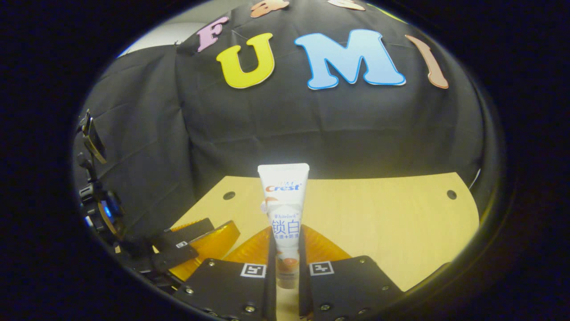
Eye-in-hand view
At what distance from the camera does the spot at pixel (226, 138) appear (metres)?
about 0.674 meters
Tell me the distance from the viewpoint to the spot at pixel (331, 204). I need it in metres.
about 0.391 meters
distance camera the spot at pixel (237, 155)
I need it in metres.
about 0.700 meters
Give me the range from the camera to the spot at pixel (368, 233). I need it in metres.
about 0.260 meters
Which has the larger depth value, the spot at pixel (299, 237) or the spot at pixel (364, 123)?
the spot at pixel (364, 123)
